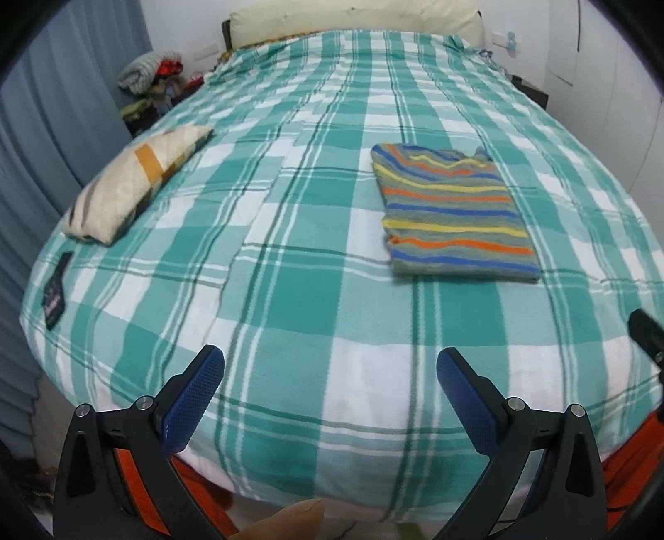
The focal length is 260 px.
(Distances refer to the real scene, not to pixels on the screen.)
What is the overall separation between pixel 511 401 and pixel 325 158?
0.42 metres

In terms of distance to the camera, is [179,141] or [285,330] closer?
[285,330]

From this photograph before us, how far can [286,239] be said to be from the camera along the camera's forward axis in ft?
0.99

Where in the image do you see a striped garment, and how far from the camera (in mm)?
[452, 216], 274 mm

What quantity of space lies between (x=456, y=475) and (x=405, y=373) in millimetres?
118

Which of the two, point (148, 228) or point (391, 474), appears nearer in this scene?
point (391, 474)

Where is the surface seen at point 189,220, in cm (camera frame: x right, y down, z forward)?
(-22.1, -8.5, 35.4)

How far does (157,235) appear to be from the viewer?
0.35 metres

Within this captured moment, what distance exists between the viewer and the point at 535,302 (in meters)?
0.22

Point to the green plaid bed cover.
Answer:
[291,299]

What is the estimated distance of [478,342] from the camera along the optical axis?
20.6 centimetres

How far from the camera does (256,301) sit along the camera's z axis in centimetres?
25.8

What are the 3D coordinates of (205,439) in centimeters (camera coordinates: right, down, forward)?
(-12.1, 16.1, 19.0)

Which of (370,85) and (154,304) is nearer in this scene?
(154,304)

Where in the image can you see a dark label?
[56,291]

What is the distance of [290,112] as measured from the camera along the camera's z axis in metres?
0.56

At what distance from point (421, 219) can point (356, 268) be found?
0.10 m

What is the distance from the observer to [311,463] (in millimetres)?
178

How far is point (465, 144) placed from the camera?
395mm

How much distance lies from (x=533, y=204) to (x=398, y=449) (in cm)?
39.0

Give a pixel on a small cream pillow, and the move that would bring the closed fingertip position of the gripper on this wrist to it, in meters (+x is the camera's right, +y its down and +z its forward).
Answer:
(137, 183), offset (-0.387, -0.219, 0.256)
